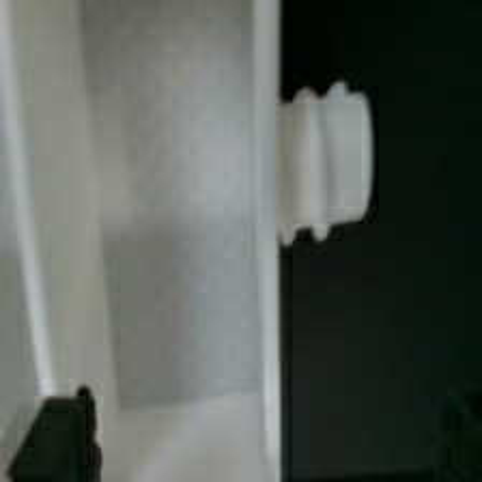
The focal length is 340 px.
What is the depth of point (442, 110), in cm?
12.6
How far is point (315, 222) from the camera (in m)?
0.097
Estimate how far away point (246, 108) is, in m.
0.123
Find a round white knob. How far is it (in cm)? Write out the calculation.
Location: (323, 156)
Edges: (278, 163), (373, 163)
Apparent size = 373 - 278 = 95 px
Actual size ≈ 2.7 cm
Distance = focal length × actual size / apparent size = 340 × 2.7 / 95 = 9.7 cm
